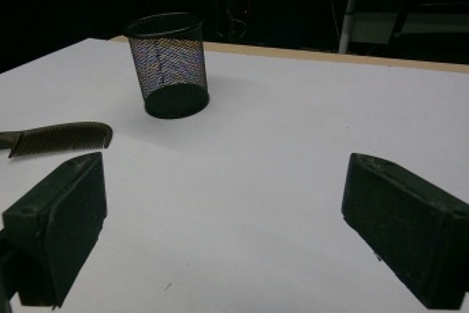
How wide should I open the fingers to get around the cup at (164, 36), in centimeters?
7.6 cm.
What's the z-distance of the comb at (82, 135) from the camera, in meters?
0.334 m.
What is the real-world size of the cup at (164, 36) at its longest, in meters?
0.128 m.
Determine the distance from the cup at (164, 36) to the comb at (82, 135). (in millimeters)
144 mm.
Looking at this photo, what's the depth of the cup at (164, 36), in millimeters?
288 mm.
